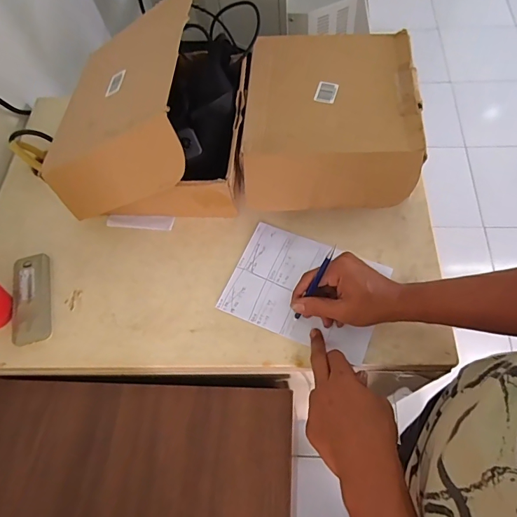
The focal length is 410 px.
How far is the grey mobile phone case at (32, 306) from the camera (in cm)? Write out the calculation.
Edges: (32, 255), (32, 343)
Physical size ~ 12.3 cm
Size in pixels = 343 - 255 = 88 px
Depth = focal length * physical size / size in pixels = 410 * 12.3 / 88 = 57.3 cm
